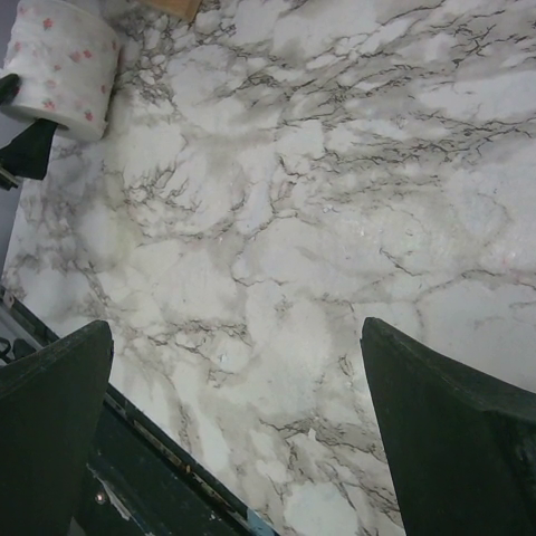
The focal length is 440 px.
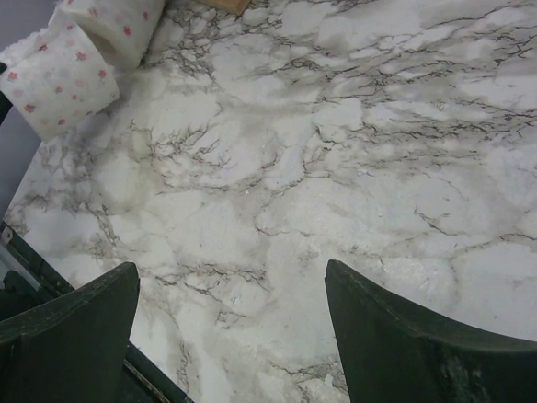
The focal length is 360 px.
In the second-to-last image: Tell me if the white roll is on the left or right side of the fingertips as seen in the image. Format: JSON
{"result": "left"}
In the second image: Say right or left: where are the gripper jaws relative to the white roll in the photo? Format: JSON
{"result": "right"}
